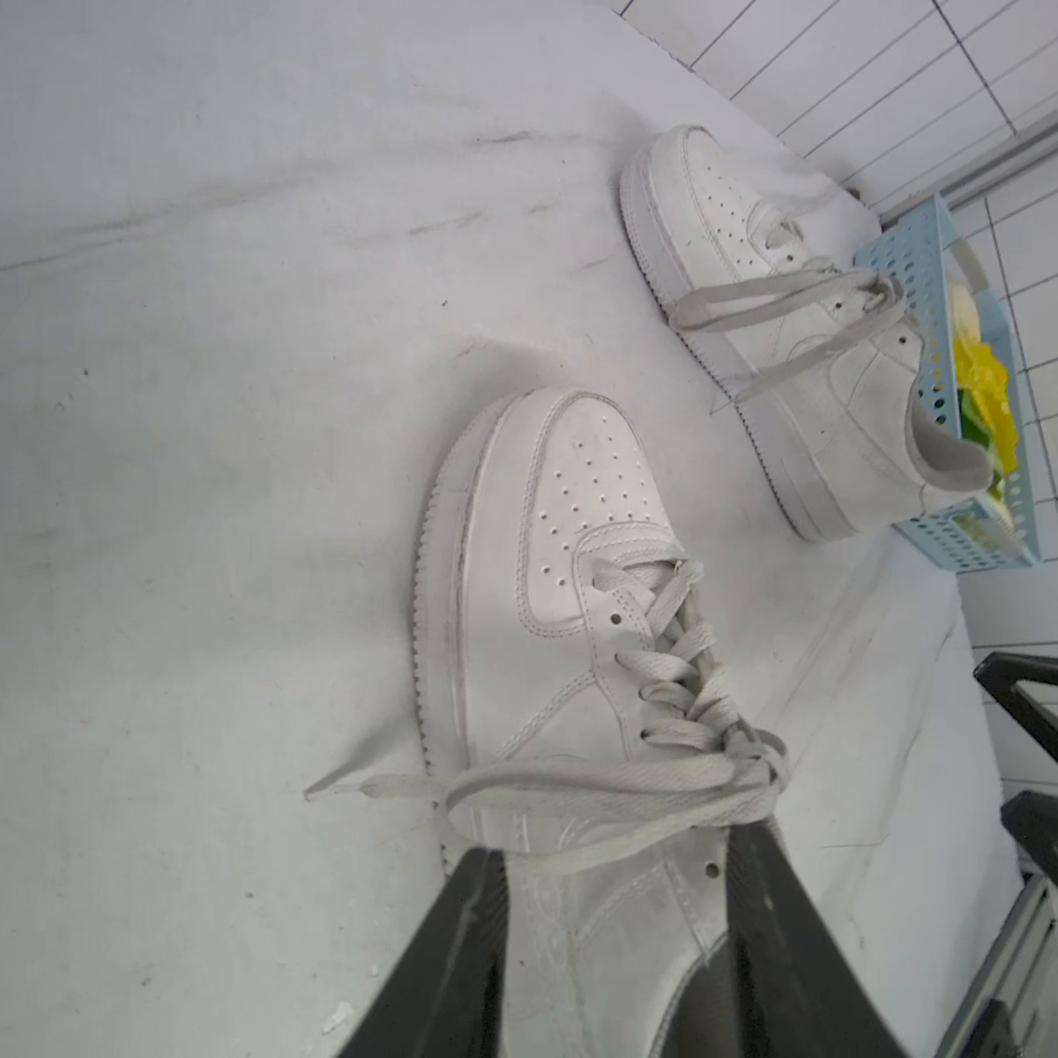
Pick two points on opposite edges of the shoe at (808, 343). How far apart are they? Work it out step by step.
Real span ≈ 25.6 cm
Opposite edges: (679, 127), (912, 517)
Span in the image = √((912 - 679)² + (517 - 127)²) = 454 px
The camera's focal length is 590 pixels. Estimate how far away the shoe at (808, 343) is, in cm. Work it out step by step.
Depth = focal length · real span / span in the image = 590 · 25.6 / 454 = 33.3 cm
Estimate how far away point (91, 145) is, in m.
0.182
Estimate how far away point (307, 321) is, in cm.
21.8
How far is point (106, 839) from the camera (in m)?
0.158
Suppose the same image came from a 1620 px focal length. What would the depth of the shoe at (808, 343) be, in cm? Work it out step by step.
Depth = focal length · real span / span in the image = 1620 · 25.6 / 454 = 91.3 cm
